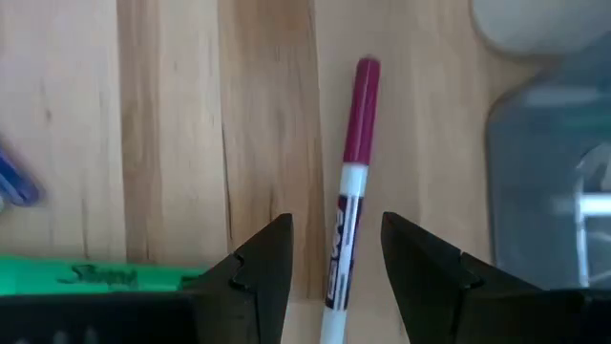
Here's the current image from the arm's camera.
**You're looking through the wrist camera. How would you move to aim straight at the green highlighter at x=31, y=276 (mm)? No need to be exact. Answer in JSON. Use signs: + is left and down.**
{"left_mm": 121, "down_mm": 25}

**What distance is the magenta-and-white marker at x=357, y=151 from the robot's fingertips (mm)? No need to be exact. Answer in JSON.**
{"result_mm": 38}

**Estimate the distance from the camera to the green highlighter at x=31, y=276. Report lengths in mm. No need to be exact. Answer in JSON.**
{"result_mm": 121}

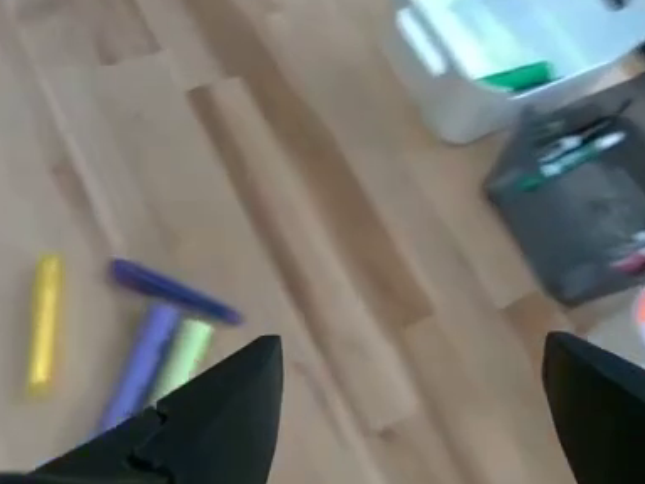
**What distance is the green highlighter at x=192, y=339 from the robot's fingertips (mm)? No need to be exact. Answer in JSON.**
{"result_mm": 249}

**Estimate the distance from the camera to the yellow marker at x=49, y=267. Report lengths in mm. No need to be exact. Answer in JSON.**
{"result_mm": 331}

